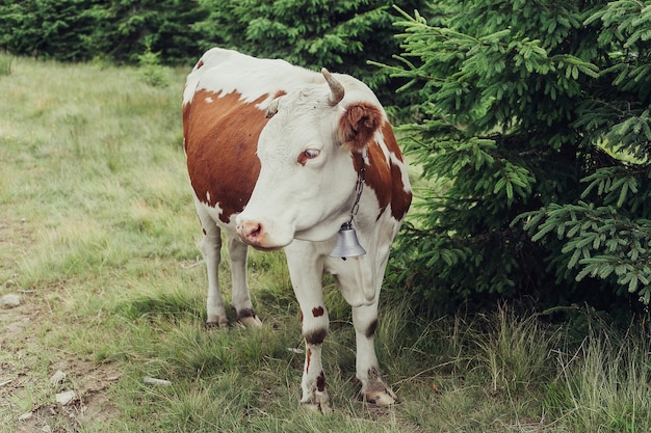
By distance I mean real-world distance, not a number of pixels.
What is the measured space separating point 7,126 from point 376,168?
25.4ft

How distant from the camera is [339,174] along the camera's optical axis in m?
2.88

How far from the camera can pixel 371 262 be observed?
132 inches

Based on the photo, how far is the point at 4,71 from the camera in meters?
12.9

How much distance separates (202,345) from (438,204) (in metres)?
1.70

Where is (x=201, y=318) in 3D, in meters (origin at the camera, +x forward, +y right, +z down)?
(4.65, -0.85, 0.70)

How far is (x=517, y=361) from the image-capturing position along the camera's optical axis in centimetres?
354

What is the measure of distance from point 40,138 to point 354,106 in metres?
7.20

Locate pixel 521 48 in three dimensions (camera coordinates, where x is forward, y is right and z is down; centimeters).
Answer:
(321, 92, -79)

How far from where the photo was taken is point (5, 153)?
845 cm

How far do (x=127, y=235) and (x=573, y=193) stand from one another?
3953 mm

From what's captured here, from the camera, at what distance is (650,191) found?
329cm

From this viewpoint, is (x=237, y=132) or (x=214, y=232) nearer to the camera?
(x=237, y=132)

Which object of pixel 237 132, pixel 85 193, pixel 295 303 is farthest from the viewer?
pixel 85 193

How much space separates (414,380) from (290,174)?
5.15 ft

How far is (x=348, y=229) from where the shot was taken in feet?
10.0

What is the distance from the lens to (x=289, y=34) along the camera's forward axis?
8.86 metres

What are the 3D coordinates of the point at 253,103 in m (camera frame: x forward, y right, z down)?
(4.05, -0.43, -0.68)

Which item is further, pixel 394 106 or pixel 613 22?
pixel 394 106

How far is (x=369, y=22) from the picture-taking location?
336 inches

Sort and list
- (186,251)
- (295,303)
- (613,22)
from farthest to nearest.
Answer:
(186,251)
(295,303)
(613,22)

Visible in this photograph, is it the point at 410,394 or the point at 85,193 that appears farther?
the point at 85,193

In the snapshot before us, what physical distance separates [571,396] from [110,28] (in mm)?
15421
